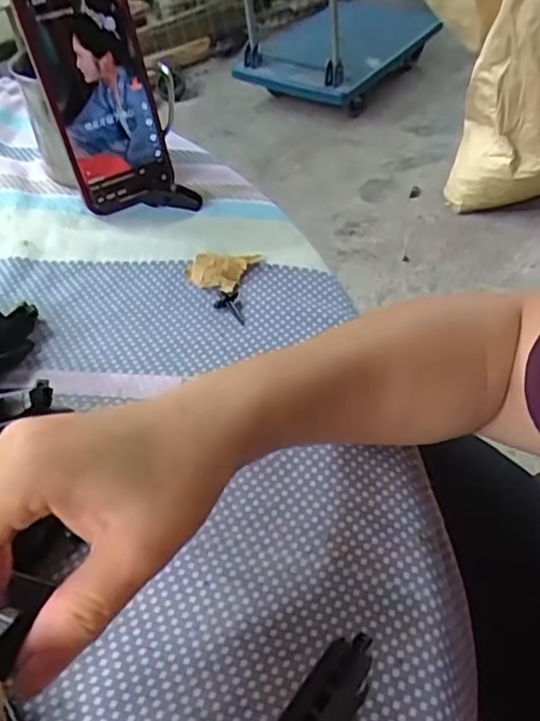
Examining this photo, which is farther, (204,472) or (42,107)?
(42,107)

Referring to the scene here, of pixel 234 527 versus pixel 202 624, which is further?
pixel 234 527

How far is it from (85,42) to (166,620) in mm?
396

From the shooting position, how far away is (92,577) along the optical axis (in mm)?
197

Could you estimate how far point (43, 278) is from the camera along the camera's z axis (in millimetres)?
453

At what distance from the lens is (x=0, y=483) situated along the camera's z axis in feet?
0.646

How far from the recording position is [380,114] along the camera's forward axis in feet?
7.556

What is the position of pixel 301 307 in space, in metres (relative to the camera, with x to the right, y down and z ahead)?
(0.021, -0.034, 0.417)

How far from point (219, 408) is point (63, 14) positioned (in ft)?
1.155

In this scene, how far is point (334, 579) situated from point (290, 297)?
197 millimetres

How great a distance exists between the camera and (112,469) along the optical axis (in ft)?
0.670

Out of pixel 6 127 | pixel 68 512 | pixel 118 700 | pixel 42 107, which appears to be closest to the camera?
pixel 68 512

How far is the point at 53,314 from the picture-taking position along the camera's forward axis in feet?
1.398

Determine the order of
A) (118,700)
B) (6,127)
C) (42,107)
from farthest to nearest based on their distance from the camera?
(6,127)
(42,107)
(118,700)

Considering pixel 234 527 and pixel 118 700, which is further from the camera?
pixel 234 527

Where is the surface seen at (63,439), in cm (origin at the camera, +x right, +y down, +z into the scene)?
(-6.8, 2.6, 20.6)

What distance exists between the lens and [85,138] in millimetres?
484

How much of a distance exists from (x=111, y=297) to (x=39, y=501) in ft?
0.830

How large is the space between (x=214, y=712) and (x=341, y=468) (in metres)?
0.131

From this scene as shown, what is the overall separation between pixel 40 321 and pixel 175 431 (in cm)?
23.8

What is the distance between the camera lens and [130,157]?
504mm

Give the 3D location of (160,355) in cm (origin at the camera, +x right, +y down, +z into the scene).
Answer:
(-6.8, -0.3, 39.4)

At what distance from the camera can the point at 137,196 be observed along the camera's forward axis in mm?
512
